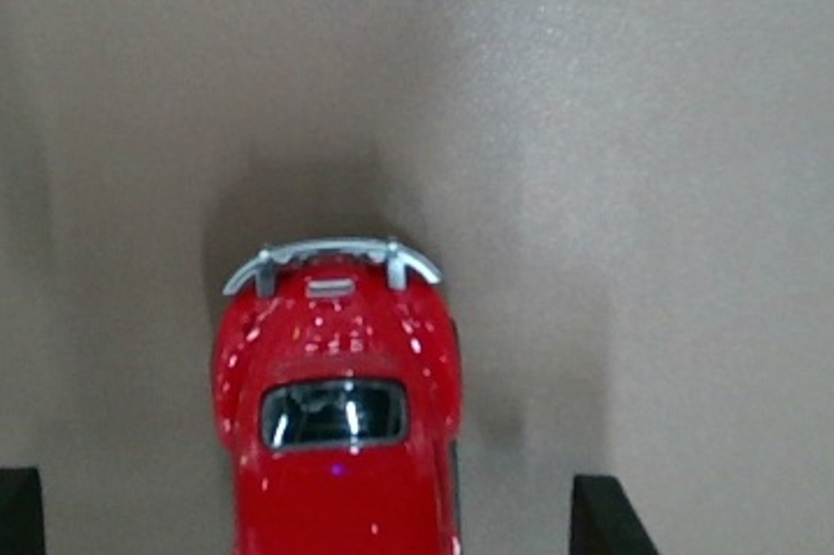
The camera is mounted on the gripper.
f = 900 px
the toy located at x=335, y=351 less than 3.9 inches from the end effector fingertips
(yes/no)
yes

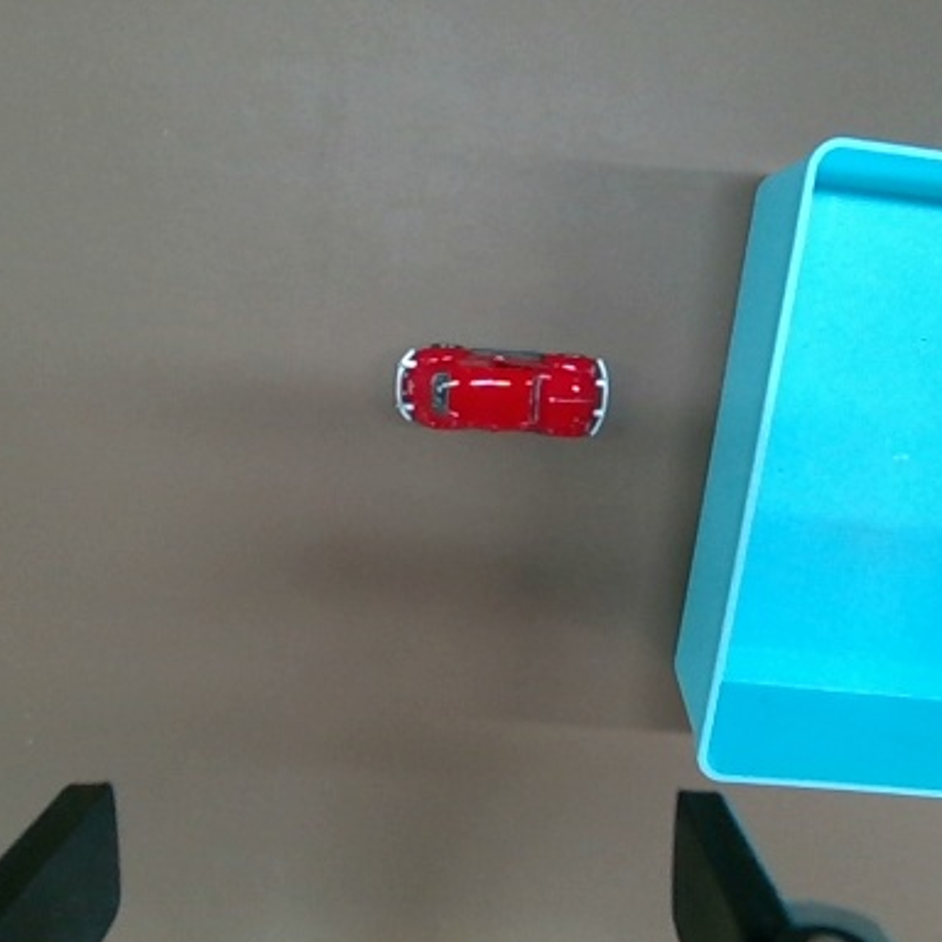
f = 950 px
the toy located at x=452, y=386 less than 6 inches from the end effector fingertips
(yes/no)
no

